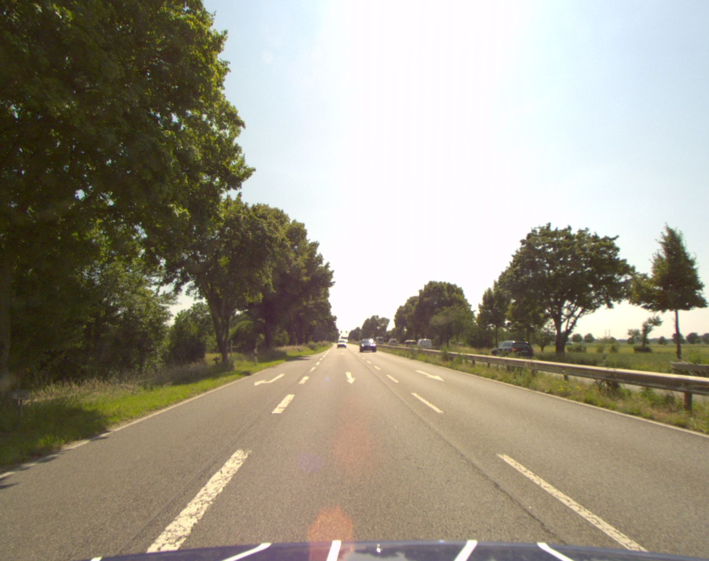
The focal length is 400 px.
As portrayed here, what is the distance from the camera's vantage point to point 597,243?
37221 millimetres

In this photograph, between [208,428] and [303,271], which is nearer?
[208,428]

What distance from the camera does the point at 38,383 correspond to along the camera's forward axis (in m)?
9.11

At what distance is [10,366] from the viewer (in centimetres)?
830

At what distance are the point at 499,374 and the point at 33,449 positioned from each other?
1359cm

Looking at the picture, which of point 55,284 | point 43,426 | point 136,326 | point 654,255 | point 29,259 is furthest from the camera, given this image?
point 654,255

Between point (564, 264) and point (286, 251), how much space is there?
79.5 ft

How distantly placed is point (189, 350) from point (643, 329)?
76.8m

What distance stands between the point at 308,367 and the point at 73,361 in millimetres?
12757

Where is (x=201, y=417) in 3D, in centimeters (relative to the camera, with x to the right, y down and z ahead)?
(-349, 310, 857)

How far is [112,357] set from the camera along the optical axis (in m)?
23.1

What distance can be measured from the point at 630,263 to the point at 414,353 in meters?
20.0

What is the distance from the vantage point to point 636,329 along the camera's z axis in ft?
244

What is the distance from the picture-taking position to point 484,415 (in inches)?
321

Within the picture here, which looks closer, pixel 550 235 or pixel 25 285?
pixel 25 285

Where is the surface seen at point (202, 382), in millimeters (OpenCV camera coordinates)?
(-6377, 4294, 16094)

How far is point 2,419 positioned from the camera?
6.64 meters

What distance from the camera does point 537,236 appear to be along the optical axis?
3664 cm

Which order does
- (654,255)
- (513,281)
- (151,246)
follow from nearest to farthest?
(151,246) → (654,255) → (513,281)

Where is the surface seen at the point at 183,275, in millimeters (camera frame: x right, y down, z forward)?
(-8607, -181, 19936)

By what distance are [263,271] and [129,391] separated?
34.9ft

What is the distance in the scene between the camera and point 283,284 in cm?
3918

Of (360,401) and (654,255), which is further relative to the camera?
(654,255)
